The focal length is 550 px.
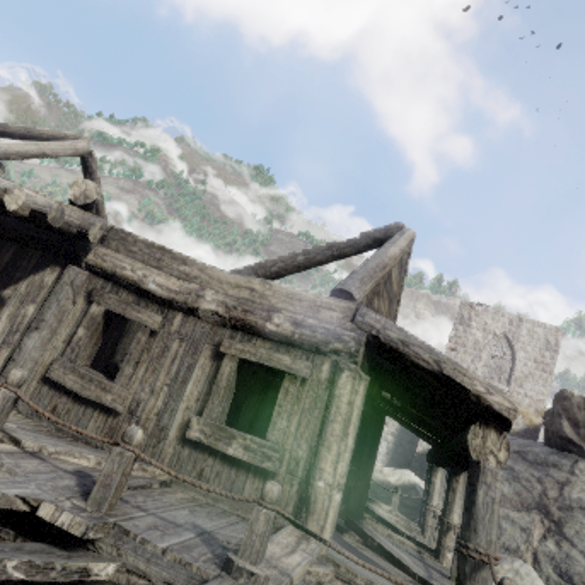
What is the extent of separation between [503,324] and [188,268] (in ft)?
91.6

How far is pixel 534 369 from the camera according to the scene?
31.2 meters

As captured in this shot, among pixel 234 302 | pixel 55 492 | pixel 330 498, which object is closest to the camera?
pixel 55 492

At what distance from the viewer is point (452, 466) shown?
1119 cm

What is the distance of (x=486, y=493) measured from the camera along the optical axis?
6811 mm

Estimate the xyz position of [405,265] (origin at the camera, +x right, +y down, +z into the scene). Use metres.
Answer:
(2.68, -0.69, 12.81)

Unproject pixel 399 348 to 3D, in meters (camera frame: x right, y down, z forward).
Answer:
(1.49, 0.74, 7.54)

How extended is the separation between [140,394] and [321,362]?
2623mm

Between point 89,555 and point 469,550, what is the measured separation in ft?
13.9

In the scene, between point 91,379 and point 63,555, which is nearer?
point 63,555

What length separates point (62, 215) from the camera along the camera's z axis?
759 centimetres

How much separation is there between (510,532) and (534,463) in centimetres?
268

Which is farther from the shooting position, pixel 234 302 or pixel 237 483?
pixel 234 302

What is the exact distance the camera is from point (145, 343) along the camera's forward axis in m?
8.28

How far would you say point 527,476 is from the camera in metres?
17.6

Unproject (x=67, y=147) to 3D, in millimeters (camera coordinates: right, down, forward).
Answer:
(-5911, -3873, 14329)

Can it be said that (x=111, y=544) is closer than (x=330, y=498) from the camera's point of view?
Yes

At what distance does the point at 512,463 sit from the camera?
60.3 feet

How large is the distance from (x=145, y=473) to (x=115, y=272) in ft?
10.5

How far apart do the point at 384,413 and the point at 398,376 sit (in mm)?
3343

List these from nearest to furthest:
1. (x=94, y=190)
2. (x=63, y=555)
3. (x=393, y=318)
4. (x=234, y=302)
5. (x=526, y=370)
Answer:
(x=63, y=555)
(x=234, y=302)
(x=94, y=190)
(x=393, y=318)
(x=526, y=370)

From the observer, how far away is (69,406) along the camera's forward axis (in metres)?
8.19

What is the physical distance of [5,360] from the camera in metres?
8.53
